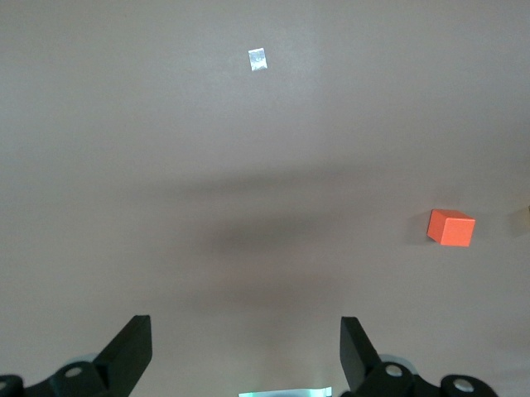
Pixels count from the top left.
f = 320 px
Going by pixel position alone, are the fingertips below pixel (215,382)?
No

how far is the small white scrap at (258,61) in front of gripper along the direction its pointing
Around 13.8 in

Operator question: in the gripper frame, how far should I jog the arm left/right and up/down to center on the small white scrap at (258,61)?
Left: 0.2 in, up: 9.8 in

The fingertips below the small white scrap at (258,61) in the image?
Yes

